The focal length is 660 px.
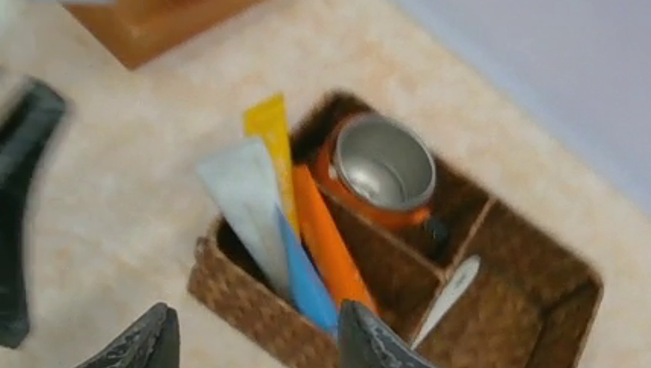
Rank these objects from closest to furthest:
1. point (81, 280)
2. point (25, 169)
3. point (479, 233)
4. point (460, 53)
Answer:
point (25, 169), point (81, 280), point (479, 233), point (460, 53)

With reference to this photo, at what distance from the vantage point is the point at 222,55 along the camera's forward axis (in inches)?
24.35

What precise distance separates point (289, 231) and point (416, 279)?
0.396 ft

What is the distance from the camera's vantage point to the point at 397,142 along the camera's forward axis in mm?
508

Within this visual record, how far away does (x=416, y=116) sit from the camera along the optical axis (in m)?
0.662

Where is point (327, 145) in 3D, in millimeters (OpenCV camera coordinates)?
(1, -28, 488)

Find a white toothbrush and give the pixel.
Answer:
(447, 294)

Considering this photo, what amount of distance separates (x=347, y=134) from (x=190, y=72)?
18.3 centimetres

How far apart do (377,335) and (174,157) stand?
44.6 cm

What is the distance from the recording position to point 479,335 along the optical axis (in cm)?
54.4

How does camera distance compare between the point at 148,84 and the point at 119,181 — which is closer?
the point at 119,181

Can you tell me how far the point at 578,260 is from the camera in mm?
524

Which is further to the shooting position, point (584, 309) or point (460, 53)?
point (460, 53)

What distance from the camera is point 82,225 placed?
0.481 meters

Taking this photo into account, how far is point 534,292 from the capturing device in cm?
56.7

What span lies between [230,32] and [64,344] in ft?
1.111

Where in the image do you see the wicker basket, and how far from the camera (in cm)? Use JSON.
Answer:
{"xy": [528, 342], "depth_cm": 55.5}

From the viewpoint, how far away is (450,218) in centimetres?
54.3

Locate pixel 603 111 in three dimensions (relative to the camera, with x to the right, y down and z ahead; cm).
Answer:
(27.8, -7.2, 68.7)
